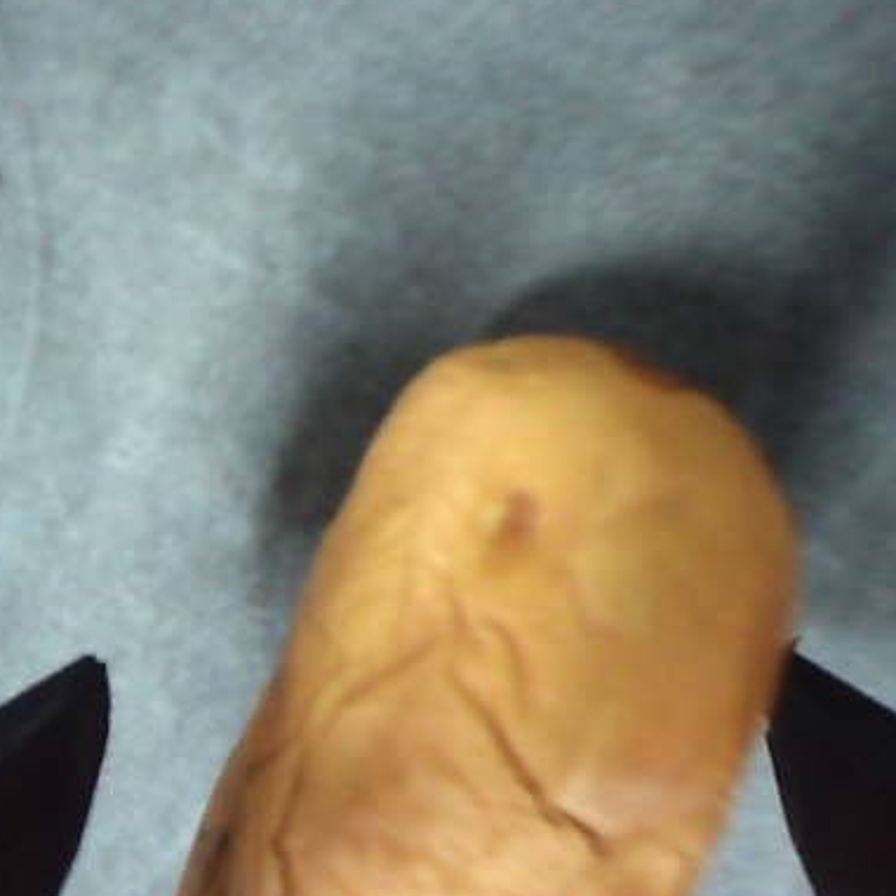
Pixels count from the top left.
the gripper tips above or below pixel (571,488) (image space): below
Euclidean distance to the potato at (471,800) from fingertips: 0.03 m
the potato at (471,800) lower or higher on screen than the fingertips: lower
